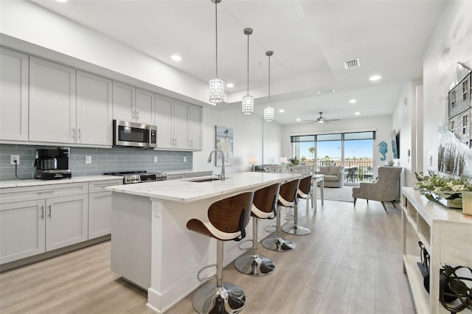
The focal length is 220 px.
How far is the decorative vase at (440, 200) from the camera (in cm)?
131.8
